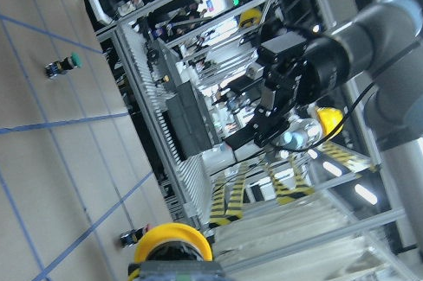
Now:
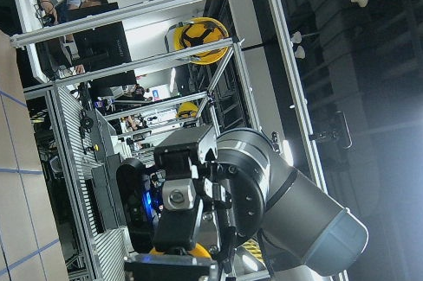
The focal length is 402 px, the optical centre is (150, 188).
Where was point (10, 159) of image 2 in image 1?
[103, 106]
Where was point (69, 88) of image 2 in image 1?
[131, 23]
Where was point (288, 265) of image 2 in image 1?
moved
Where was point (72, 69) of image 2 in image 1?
[129, 2]
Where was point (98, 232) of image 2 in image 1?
[181, 160]
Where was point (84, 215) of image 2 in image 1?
[166, 146]
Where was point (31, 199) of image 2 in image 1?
[124, 139]
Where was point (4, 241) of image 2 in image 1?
[114, 179]
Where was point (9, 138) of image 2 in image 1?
[98, 88]
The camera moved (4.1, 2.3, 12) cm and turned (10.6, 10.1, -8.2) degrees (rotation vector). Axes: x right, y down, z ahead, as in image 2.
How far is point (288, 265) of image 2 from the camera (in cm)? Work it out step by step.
Match in image 1: it moved, so can't triangulate
Depth by eye ≈ 54.6 cm
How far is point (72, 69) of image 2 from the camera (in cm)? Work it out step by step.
Match in image 1: (129, 2)
Lens distortion: small
With the camera's turn undone = (129, 2) rotated by (-10.6, -10.1, 8.2) degrees = (81, 77)
Shift in x = 81 - 72 = 9 px, too small to triangulate
Depth by eye ≈ 240.1 cm
